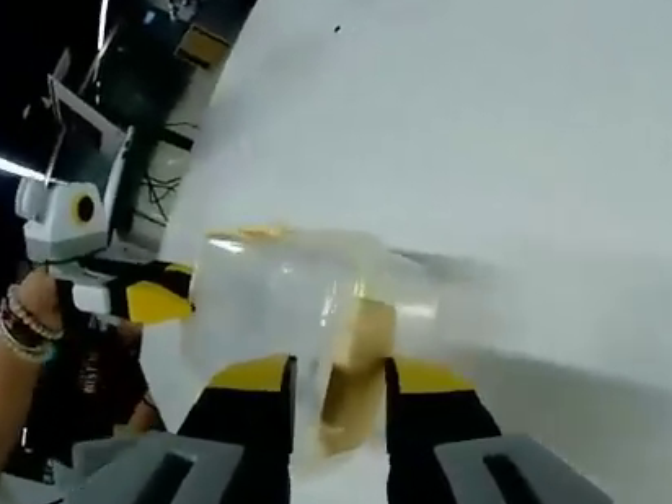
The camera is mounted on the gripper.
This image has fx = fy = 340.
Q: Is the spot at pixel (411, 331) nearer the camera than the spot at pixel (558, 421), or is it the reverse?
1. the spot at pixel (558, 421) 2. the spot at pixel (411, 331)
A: 1
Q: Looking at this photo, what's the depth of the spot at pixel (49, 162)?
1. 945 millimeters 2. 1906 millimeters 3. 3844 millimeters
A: 3
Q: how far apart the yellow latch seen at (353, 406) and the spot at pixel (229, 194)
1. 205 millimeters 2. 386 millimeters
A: 2
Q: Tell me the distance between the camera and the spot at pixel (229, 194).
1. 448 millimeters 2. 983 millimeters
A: 1
